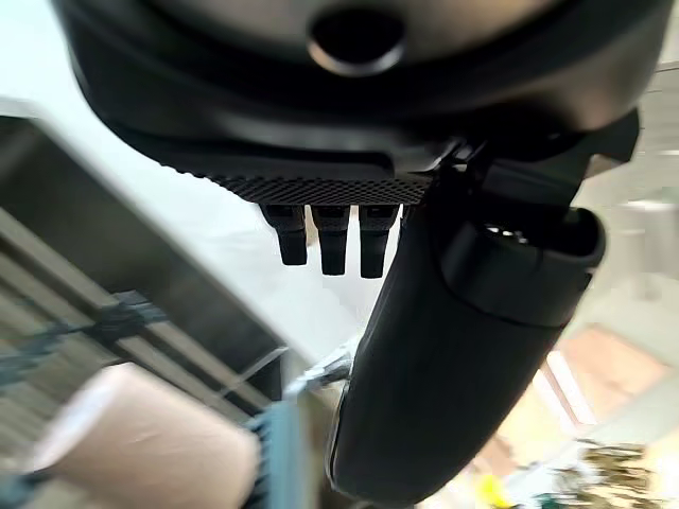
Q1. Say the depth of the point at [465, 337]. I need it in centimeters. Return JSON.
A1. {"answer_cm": 6.2}

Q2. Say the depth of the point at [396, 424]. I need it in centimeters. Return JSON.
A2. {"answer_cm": 7.4}

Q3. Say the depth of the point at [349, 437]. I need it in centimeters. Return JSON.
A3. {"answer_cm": 8.1}

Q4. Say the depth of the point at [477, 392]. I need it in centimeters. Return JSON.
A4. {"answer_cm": 6.7}

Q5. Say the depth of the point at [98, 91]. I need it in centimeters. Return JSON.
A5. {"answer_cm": 4.8}

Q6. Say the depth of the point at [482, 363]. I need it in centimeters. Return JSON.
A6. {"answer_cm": 6.4}

